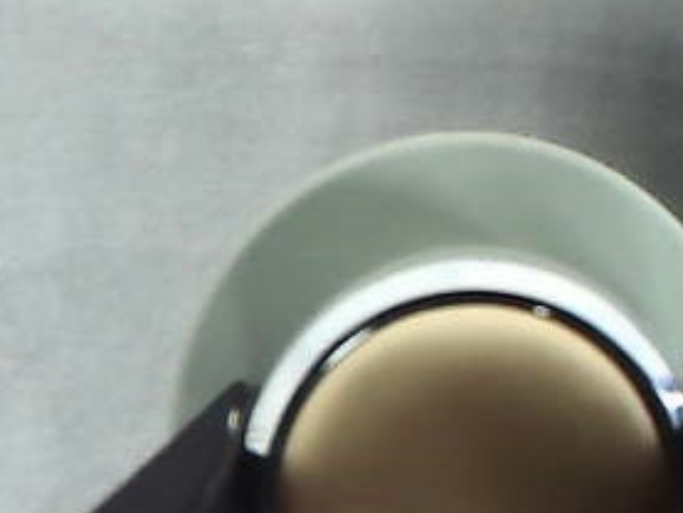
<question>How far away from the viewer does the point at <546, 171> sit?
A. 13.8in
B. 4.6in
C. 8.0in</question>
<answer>B.</answer>
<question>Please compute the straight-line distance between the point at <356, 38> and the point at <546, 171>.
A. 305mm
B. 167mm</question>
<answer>A.</answer>
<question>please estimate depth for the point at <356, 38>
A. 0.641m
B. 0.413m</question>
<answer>B.</answer>
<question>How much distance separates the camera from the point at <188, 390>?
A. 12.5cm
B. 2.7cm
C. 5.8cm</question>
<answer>A.</answer>
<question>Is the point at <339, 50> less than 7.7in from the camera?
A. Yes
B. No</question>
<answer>B.</answer>
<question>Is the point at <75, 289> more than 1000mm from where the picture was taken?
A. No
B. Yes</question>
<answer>A.</answer>
